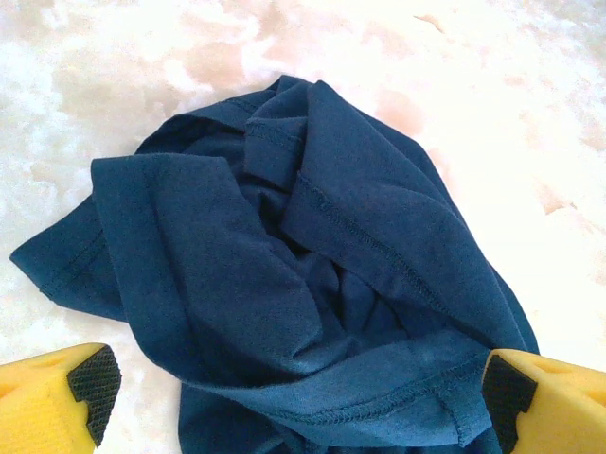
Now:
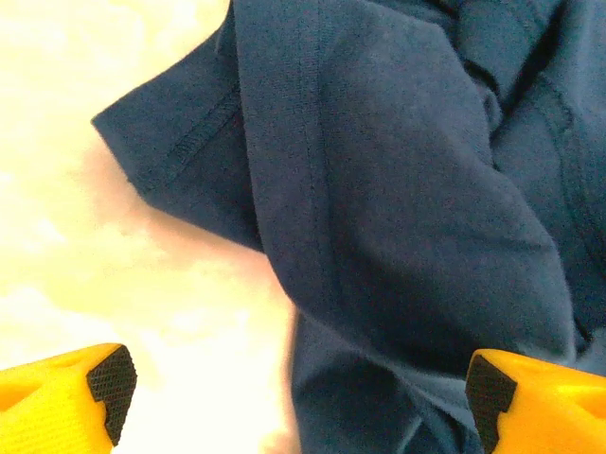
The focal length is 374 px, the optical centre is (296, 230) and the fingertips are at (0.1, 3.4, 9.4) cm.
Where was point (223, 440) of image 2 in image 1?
out of view
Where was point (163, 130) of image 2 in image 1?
[60, 255]
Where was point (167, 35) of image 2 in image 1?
[71, 192]
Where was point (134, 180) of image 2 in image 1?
[42, 289]
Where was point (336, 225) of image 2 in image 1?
[178, 297]
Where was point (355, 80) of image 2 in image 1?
[171, 201]
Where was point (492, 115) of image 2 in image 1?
[274, 203]
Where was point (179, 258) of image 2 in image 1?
[89, 338]
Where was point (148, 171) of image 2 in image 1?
[50, 282]
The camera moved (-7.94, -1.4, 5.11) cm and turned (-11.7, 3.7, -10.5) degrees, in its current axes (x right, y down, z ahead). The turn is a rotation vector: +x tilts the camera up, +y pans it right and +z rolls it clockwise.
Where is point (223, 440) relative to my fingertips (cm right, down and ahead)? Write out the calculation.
Match in image 1: out of view, so can't triangulate
Depth: about 13.7 cm
Right of the camera = (x - centre x) * depth / focal length = (223 - 296) * 13.7 / 374 = -2.7 cm
Down from the camera = (y - centre y) * depth / focal length = (440 - 230) * 13.7 / 374 = 7.7 cm
From the fingertips = (right, down, depth) - fingertips = (-2.7, 7.7, 13.7) - (0.1, 3.4, 9.4) = (-2.8, 4.3, 4.3) cm
Is that point where the fingertips would close? no
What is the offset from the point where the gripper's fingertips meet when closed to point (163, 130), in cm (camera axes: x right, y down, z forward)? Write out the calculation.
Match in image 1: (60, 255)
Lens distortion: small
Corrected for the turn = (60, 255) rotated by (11.7, -3.7, 10.5) degrees = (26, 129)
Shift in x = 26 - 163 = -137 px
Pixels from centre = 26 - 296 = -270 px
Depth = (focal length * move right - pixels from centre * move ahead) / shift = (374 * (-7.94) - (-270) * 5.11) / (-137) = (-2969.56 - (-1379.7)) / (-137) = -1589.86 / (-137) = 11.6 cm
Right of the camera = (x - centre x) * depth / focal length = (163 - 296) * 11.6 / 374 = -4.1 cm
Down from the camera = (y - centre y) * depth / focal length = (130 - 230) * 11.6 / 374 = -3.1 cm
From the fingertips = (right, down, depth) - fingertips = (-4.1, -3.1, 11.6) - (0.1, 3.4, 9.4) = (-4.2, -6.5, 2.2) cm
Is that point where the fingertips would close? no
